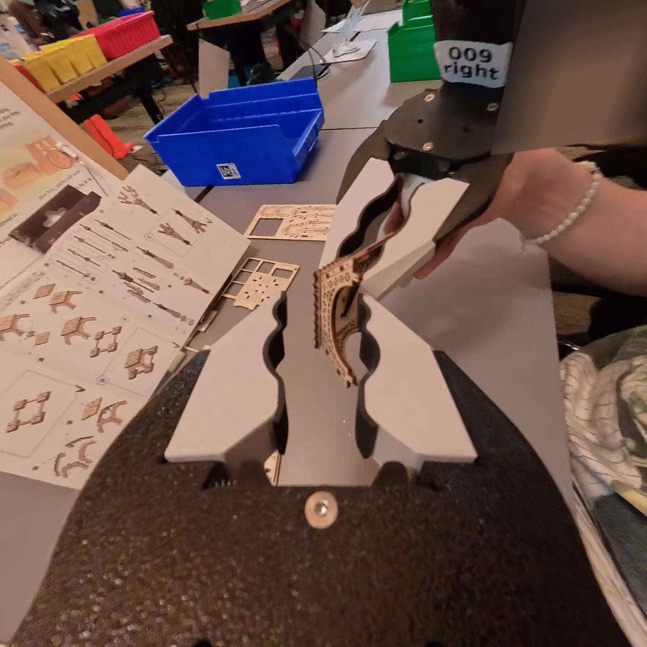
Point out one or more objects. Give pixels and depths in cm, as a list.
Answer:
- table (472, 315): 30.0 cm
- blue bin (241, 140): 46.5 cm
- model (334, 315): 14.6 cm
- instruction sheet (87, 280): 30.4 cm

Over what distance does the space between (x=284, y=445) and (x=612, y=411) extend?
0.898 ft

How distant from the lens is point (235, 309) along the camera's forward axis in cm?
36.4

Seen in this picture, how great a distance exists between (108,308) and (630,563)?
0.514 metres

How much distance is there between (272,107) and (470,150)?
608 millimetres

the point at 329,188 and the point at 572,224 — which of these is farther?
the point at 329,188

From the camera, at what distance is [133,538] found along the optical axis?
0.158ft

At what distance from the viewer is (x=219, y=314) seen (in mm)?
363

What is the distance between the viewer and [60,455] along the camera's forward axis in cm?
25.6

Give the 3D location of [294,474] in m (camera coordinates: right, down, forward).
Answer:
(-0.026, 0.134, 0.241)

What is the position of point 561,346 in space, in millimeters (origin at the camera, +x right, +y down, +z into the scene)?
(292, 29, 334)

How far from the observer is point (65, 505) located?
25.8 cm

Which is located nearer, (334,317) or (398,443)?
(398,443)

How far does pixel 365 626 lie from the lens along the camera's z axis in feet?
0.124

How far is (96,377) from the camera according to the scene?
288 mm

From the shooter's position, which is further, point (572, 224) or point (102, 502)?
point (572, 224)

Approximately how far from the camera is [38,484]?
10.77 inches

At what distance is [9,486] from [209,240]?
0.340m
